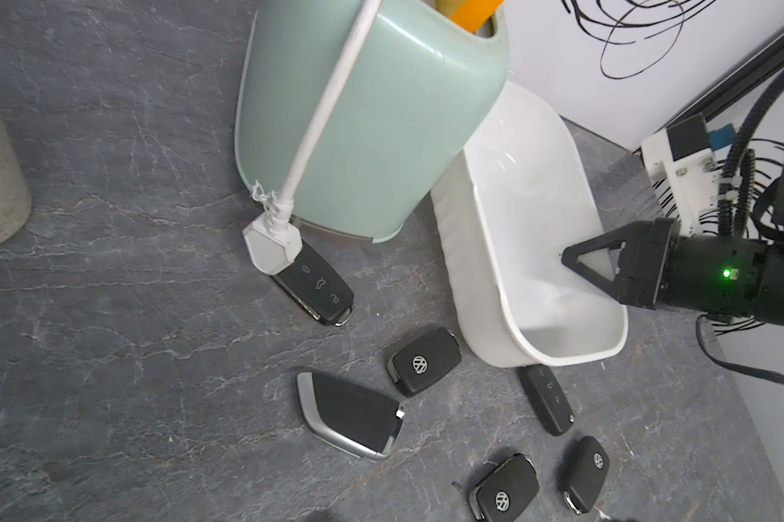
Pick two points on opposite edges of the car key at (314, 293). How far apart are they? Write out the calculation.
Physical size ≈ 3.4 cm
Opposite edges: (301, 307), (335, 271)
Size in the image = √((335 - 301)² + (307 - 271)²) = 50 px
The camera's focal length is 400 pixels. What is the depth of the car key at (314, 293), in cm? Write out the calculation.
Distance from the camera = focal length × physical size / size in the image = 400 × 3.4 / 50 = 27.2 cm
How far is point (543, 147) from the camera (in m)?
0.419
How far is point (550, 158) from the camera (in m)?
0.418
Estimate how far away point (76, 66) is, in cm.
25.6
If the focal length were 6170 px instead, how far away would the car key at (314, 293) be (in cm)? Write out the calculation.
Distance from the camera = focal length × physical size / size in the image = 6170 × 3.4 / 50 = 419.6 cm
